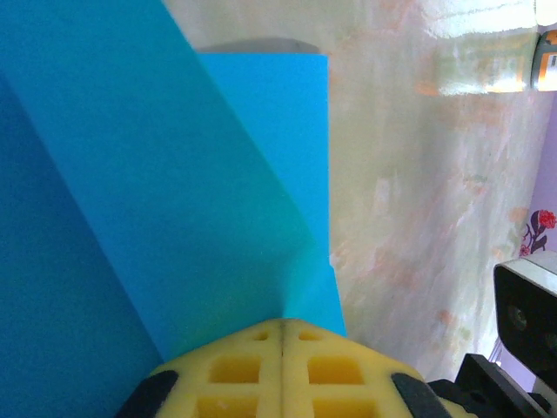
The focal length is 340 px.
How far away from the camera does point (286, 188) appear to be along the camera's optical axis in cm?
8.3

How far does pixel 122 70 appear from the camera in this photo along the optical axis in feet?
0.168

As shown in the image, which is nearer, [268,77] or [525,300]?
[268,77]

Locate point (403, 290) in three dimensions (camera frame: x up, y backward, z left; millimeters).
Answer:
(-41, -170, -62)

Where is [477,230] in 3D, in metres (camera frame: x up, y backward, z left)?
(-0.017, -0.272, -0.159)

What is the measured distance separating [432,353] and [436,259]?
80mm

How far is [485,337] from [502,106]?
304 millimetres

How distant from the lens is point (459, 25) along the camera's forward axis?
0.525ft

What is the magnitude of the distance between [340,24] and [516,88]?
0.875 ft

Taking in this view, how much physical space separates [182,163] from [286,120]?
0.029 m

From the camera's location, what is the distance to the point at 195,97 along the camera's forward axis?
61 millimetres

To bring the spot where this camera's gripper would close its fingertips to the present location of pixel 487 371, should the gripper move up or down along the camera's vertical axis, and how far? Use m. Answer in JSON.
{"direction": "down", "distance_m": 0.046}

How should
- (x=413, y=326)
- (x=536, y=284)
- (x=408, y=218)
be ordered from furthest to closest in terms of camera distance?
1. (x=413, y=326)
2. (x=408, y=218)
3. (x=536, y=284)

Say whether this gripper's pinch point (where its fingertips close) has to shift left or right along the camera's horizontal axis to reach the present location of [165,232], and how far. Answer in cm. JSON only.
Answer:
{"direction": "left", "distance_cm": 2.1}

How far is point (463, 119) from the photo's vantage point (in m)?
0.191

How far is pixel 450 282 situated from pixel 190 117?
23.5cm

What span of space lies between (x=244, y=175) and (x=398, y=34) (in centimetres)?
8.6

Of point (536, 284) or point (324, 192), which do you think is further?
point (536, 284)

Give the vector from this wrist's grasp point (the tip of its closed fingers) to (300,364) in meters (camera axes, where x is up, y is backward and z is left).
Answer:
(-0.001, 0.028, -0.003)

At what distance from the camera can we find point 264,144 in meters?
0.075

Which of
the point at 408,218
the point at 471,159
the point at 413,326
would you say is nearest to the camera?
the point at 408,218

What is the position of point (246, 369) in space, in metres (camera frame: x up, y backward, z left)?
(-0.034, -0.072, 0.007)

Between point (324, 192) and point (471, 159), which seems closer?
point (324, 192)

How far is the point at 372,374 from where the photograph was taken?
0.208 ft

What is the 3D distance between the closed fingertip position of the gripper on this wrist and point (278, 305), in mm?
10

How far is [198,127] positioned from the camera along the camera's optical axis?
0.062 meters

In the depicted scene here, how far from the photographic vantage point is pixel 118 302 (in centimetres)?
5.8
